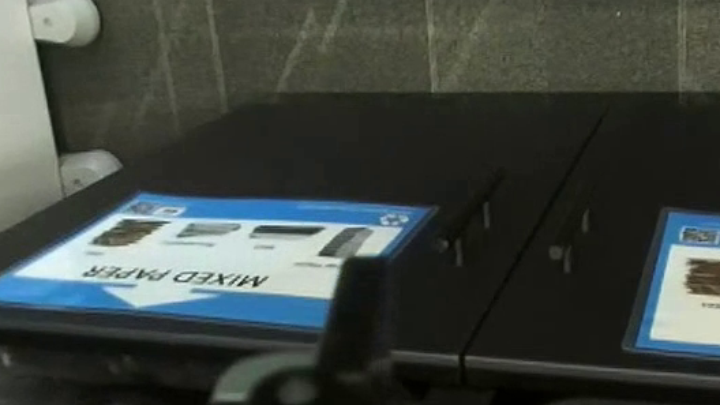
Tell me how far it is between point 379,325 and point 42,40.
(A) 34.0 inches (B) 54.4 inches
B
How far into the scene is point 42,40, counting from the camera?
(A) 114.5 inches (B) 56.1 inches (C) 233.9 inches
B
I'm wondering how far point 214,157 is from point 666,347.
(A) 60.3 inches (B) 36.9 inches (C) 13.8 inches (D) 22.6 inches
D
